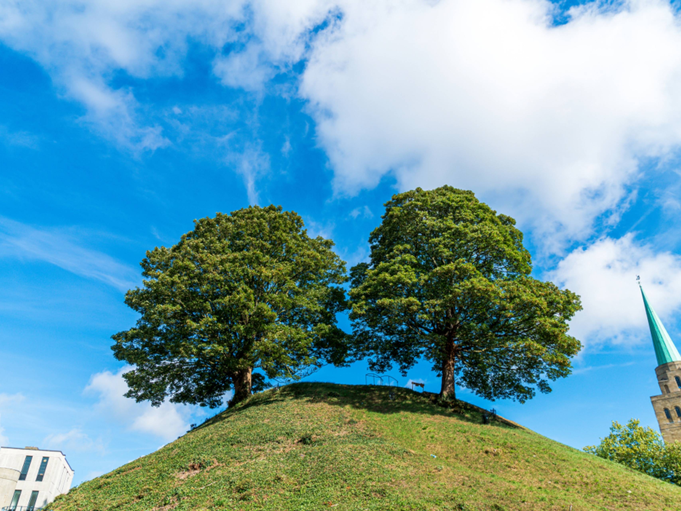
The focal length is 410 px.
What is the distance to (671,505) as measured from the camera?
13659mm

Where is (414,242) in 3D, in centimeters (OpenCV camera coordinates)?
(486, -87, 2686)

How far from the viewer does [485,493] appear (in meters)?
13.2

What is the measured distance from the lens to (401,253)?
26321 millimetres

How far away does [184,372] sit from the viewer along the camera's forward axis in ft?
84.4

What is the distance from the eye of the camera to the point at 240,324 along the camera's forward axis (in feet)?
80.1

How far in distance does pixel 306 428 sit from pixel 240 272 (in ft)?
32.6

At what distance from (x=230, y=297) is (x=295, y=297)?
177 inches

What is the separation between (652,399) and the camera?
6859 centimetres

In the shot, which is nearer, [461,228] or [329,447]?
[329,447]

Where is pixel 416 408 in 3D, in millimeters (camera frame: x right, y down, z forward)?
(4283, 8635, 23001)

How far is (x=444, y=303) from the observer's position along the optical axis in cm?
2275

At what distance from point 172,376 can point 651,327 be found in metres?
81.8

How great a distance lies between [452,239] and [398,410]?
34.1 feet

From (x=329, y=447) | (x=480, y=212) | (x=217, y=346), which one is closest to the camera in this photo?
(x=329, y=447)

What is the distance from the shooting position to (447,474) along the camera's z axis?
1505 centimetres

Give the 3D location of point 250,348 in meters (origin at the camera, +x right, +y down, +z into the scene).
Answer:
(-5.36, 5.51, 24.36)

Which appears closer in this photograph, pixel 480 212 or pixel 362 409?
pixel 362 409

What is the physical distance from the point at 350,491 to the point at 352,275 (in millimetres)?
17734

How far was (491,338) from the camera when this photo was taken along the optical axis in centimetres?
2287

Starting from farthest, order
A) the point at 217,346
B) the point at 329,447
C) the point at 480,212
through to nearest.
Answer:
1. the point at 480,212
2. the point at 217,346
3. the point at 329,447

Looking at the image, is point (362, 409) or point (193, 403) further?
point (193, 403)

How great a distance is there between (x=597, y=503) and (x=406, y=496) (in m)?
6.41
